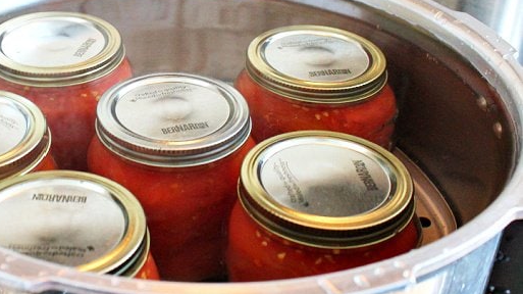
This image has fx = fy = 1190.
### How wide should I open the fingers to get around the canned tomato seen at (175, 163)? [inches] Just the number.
3.5

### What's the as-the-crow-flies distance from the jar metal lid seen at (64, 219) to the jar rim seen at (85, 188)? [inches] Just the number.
0.9

